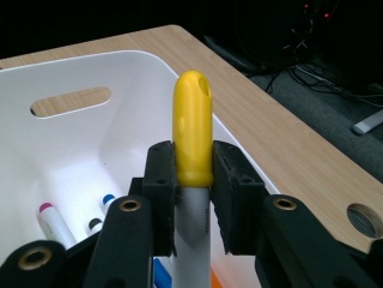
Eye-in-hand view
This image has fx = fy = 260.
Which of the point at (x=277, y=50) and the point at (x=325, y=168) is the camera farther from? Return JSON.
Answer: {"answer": "point at (x=277, y=50)"}
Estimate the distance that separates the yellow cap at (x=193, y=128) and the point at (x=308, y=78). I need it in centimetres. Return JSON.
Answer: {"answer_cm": 199.2}
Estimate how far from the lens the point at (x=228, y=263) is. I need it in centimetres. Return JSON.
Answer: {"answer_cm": 26.1}
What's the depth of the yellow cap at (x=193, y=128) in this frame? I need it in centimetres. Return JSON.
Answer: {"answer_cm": 10.4}
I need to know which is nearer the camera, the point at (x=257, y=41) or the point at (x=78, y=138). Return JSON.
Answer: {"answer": "point at (x=78, y=138)"}
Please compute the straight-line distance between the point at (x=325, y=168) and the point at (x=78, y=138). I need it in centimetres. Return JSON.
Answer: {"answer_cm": 36.2}
